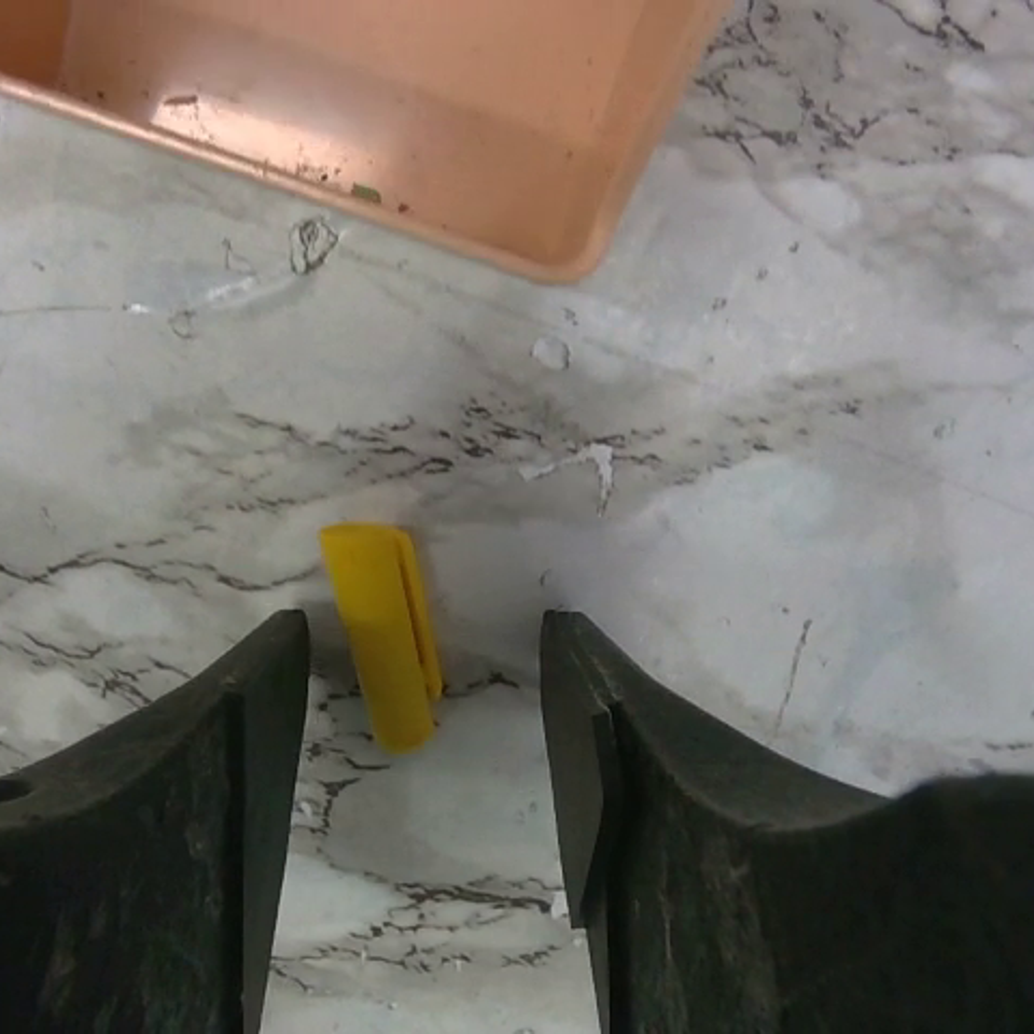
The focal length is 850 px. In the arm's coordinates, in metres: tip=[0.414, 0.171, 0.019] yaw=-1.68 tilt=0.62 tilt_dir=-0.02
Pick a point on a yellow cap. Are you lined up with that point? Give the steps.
Yellow cap: at (378, 634)
Spot straight below the gripper: (424, 625)
Gap right in the picture ~ -0.008 m
Gap up in the picture ~ -0.001 m
Picture right, in the arm's axes = (cos(yaw), sin(yaw)) = (cos(-1.68), sin(-1.68)) = (-0.109, -0.994)
Picture up, in the arm's axes = (-sin(yaw), cos(yaw)) = (0.994, -0.109)
Move = gap right * picture right + gap up * picture up = -0.008 * (-0.109, -0.994) + (-0.001) * (0.994, -0.109) = (0.000, 0.008) m
Goal = tip + move = (0.414, 0.171) + (0.000, 0.008) = (0.414, 0.179) m
Distance to move = sqrt(0.000**2 + 0.008**2) = 0.008 m
Lined up (within 0.02 m)? 0.008 < 0.02, so yes
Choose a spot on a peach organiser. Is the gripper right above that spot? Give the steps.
Peach organiser: at (418, 110)
Spot straight below the gripper: (424, 625)
Gap right in the picture ~ 0.000 m
Gap up in the picture ~ 0.082 m
Picture right, in the arm's axes = (cos(yaw), sin(yaw)) = (cos(-1.68), sin(-1.68)) = (-0.109, -0.994)
Picture up, in the arm's axes = (-sin(yaw), cos(yaw)) = (0.994, -0.109)
Move = gap right * picture right + gap up * picture up = 0.000 * (-0.109, -0.994) + 0.082 * (0.994, -0.109) = (0.082, -0.009) m
Goal = tip + move = (0.414, 0.171) + (0.082, -0.009) = (0.496, 0.162) m
Distance to move = sqrt(0.082**2 + (-0.009)**2) = 0.082 m
Lined up (within 0.02 m)? 0.082 >= 0.02, so no
